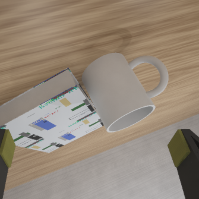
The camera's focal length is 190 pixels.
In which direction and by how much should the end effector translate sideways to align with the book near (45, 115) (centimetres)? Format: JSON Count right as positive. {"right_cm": -5.8}
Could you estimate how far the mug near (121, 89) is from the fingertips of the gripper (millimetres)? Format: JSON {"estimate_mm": 144}
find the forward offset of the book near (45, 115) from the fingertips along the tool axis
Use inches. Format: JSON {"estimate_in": 4.9}
